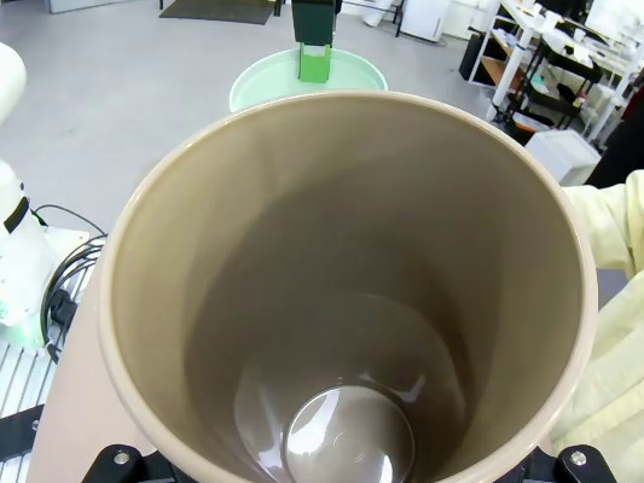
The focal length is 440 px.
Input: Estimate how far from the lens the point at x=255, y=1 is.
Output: ~342 centimeters
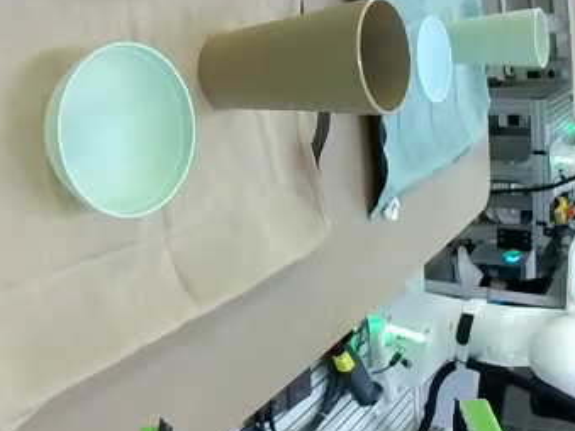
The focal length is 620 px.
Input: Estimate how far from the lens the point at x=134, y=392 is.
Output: ~52 centimeters
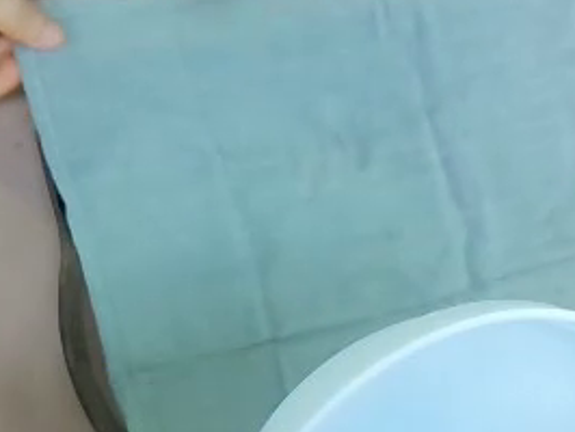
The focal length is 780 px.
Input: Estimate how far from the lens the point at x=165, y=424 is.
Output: ~39 centimeters
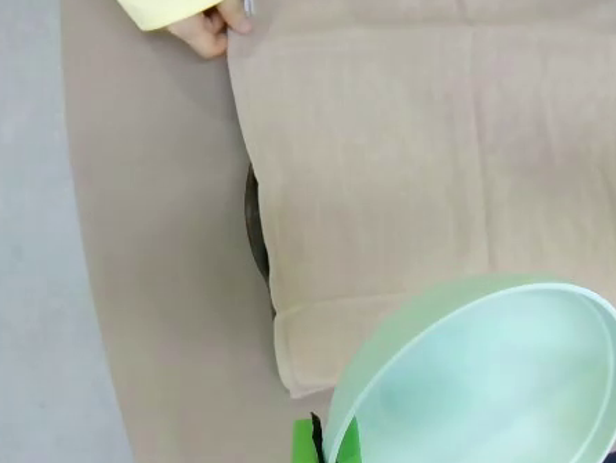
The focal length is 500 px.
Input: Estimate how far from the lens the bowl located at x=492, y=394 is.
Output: ~18 centimeters
